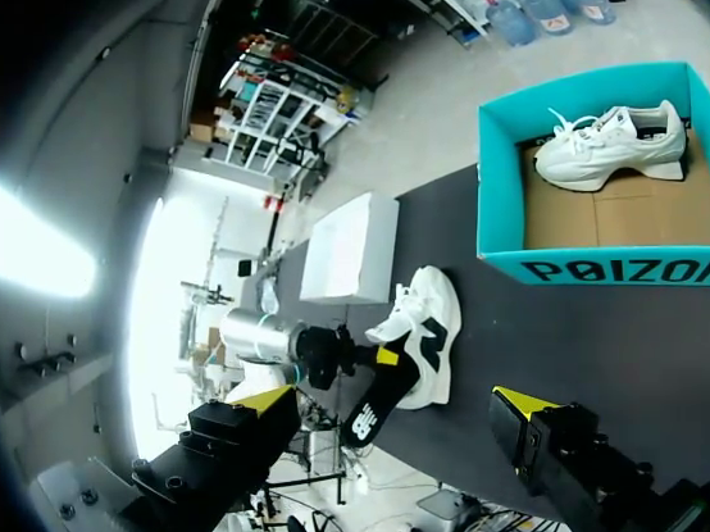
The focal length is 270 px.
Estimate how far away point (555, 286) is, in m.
0.391
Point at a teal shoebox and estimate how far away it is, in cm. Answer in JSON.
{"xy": [591, 236], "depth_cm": 34.5}
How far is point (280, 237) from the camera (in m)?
4.558
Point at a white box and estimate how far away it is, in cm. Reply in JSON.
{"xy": [349, 262], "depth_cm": 88.2}
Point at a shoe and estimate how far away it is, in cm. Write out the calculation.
Pixel: (426, 313)
Opposite edges: (398, 285), (448, 399)
Size in the image = √((448 - 398)² + (399 - 285)²) = 124 px
True size ≈ 25.0 cm
Depth = focal length · true size / size in the image = 270 · 25.0 / 124 = 54.4 cm
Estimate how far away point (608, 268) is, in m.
0.256
